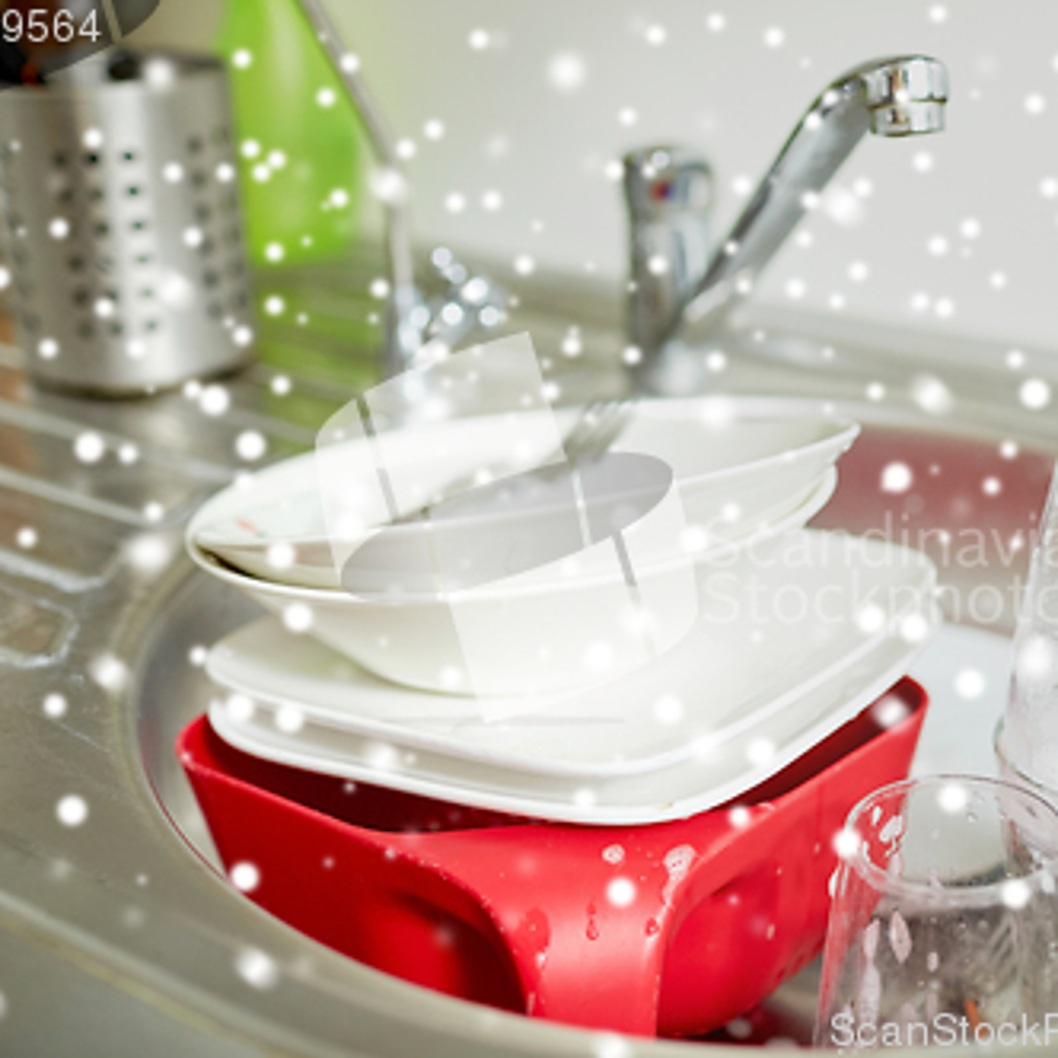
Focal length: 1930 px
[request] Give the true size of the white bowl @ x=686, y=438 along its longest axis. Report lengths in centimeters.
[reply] 20.6 cm
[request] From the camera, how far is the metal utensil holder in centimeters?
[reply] 77.3 cm
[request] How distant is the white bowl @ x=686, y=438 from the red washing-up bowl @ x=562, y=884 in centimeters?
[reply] 18.9 cm
